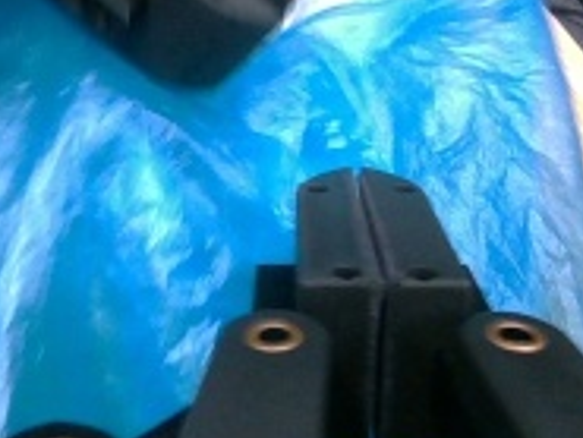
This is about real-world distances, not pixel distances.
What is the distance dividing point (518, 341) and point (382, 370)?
0.016 m

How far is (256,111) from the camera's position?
0.485ft

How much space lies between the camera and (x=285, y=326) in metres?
0.074

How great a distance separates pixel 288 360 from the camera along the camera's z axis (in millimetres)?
68

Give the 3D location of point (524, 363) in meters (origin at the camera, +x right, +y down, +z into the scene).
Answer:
(0.023, 0.014, 0.067)

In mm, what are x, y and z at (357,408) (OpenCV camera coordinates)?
(8, 22, 80)

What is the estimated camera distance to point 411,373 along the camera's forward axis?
8.0 centimetres

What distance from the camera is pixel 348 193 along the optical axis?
0.107 metres

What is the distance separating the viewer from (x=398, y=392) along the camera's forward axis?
0.080 metres

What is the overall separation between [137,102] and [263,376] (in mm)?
96

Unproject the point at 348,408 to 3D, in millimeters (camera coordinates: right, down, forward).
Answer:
(7, 22, 80)

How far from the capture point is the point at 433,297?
78 mm

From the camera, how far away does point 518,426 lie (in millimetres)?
59

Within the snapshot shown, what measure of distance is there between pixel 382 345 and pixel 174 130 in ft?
0.272

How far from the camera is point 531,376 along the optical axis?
6.6 cm
